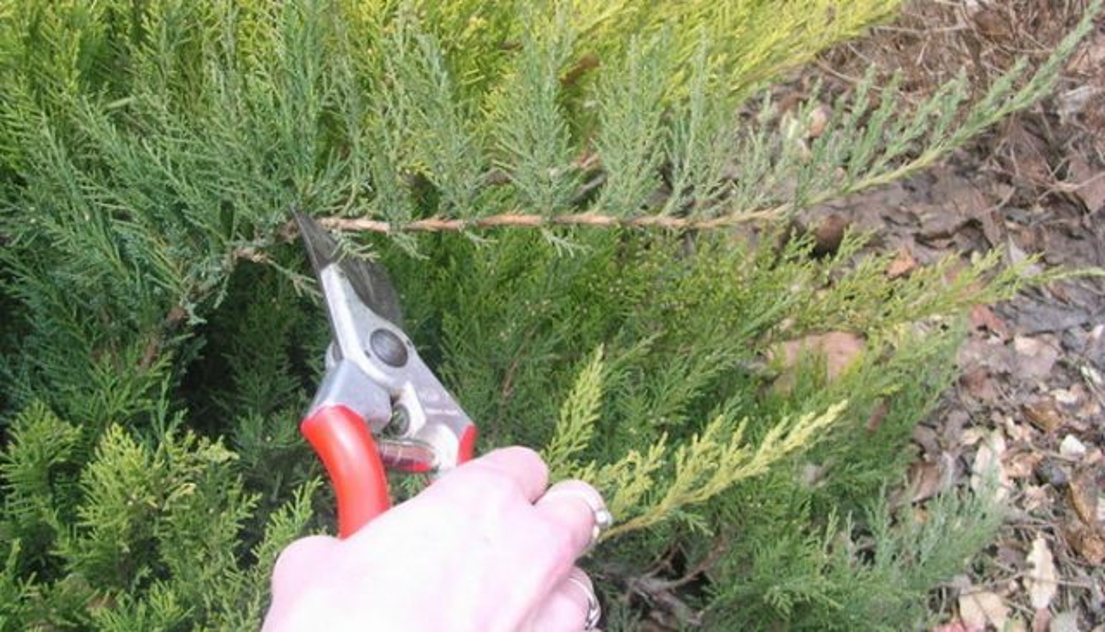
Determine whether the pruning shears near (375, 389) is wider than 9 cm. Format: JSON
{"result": false}
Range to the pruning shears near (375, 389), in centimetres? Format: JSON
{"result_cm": 71.5}
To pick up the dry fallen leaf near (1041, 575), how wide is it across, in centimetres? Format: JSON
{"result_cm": 2.4}
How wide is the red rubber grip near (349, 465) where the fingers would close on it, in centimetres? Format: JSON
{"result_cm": 2.2}
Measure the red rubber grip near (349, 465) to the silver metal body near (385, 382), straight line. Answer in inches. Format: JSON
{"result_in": 2.2}
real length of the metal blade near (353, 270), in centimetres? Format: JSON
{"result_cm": 6.7}
